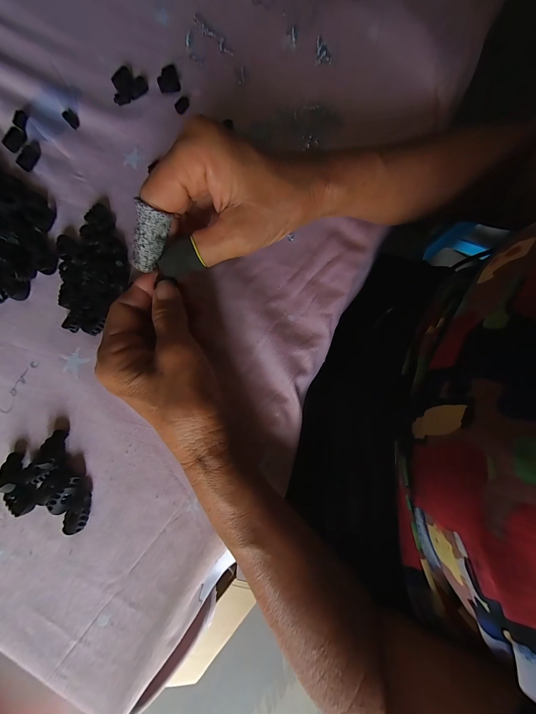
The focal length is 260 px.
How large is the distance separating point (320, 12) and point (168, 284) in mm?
368

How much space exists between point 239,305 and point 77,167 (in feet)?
0.73

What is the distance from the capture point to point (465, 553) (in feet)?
0.40

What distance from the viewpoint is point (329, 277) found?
0.793 ft

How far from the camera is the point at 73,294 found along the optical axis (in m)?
0.23

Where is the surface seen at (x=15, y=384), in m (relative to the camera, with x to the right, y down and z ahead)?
(-0.217, 0.023, 0.227)

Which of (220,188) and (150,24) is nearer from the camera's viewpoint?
(220,188)

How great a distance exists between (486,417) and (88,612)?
0.963 feet

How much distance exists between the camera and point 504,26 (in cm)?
36.6

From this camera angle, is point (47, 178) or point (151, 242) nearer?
point (151, 242)

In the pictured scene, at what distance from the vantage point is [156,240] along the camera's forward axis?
17.3cm

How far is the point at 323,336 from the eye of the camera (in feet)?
0.77

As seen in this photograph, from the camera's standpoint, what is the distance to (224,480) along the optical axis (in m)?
0.16

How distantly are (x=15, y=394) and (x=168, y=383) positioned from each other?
0.569 ft

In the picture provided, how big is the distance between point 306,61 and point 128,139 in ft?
0.70

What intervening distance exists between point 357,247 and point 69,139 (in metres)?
0.31

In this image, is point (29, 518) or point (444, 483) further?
point (29, 518)

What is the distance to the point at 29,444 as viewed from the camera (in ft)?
0.72

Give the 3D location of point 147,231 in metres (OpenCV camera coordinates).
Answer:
(-0.075, -0.079, 0.166)

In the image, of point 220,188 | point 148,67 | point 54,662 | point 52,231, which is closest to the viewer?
point 220,188

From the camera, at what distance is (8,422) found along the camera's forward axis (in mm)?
222

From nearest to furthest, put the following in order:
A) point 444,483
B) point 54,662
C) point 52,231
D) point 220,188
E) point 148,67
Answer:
point 444,483 < point 220,188 < point 54,662 < point 52,231 < point 148,67

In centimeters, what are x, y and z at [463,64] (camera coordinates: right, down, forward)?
(21.4, -32.0, 28.9)
